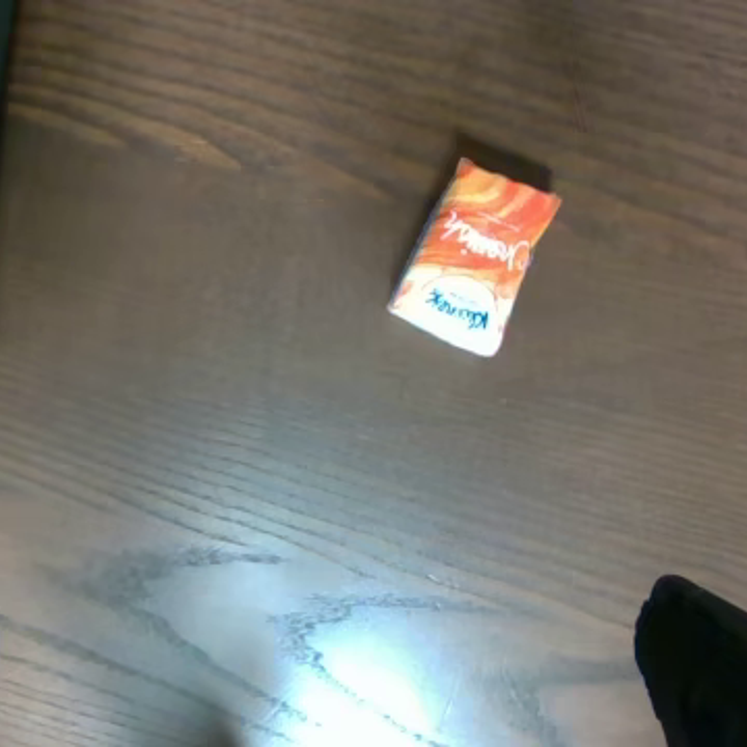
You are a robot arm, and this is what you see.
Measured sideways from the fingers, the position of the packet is 3.0 in to the right.
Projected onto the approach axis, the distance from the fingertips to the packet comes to 8.4 in.
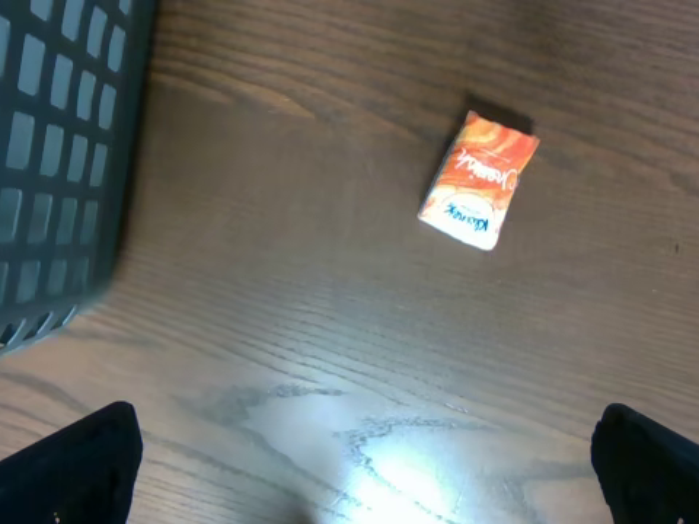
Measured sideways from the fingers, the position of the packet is 2.4 in to the right.
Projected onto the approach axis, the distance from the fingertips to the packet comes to 8.0 in.
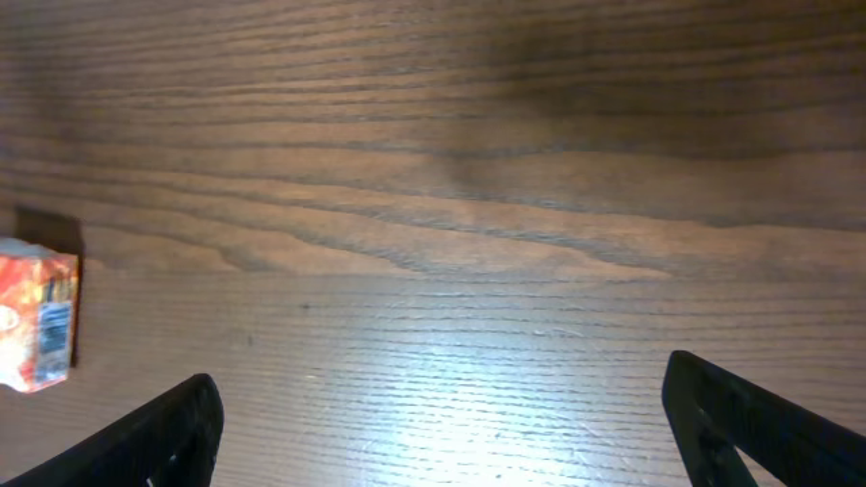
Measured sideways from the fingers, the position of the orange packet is 8.0 in to the left.
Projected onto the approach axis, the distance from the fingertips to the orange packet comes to 4.9 in.
